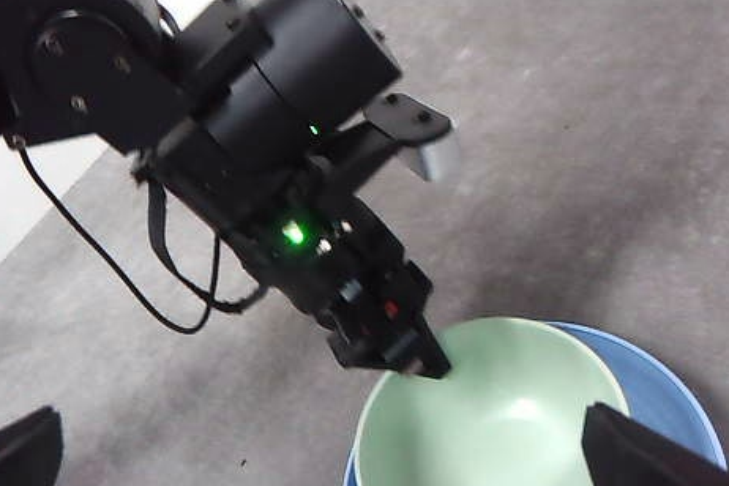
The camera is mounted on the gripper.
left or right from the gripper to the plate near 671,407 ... right
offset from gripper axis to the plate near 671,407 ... 7.0 inches right / 5.2 inches down
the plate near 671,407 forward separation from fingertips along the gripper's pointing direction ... 8.2 inches
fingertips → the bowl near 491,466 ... 11.6 inches
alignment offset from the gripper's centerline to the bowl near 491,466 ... 3.6 inches right / 6.9 inches down
